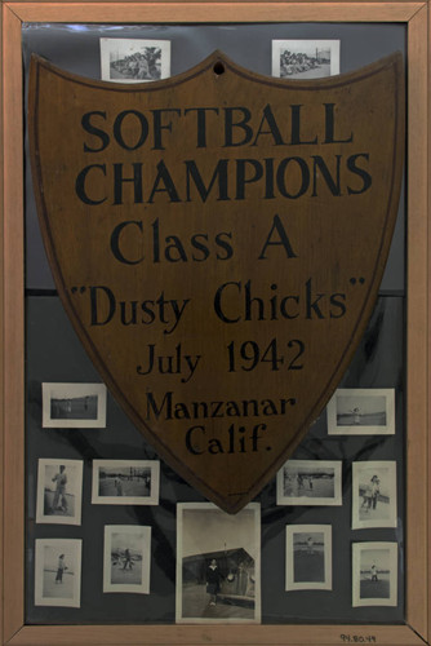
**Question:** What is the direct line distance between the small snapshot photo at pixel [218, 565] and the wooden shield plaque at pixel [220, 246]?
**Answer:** 15.9 inches

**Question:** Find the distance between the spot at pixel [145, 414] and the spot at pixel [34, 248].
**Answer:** 10.1 inches

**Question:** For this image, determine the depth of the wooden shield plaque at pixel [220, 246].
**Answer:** 43.8 inches

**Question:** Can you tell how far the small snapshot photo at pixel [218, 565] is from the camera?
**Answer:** 44.9 inches

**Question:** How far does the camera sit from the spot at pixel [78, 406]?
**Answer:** 45.3 inches

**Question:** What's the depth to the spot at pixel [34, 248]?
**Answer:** 45.2 inches

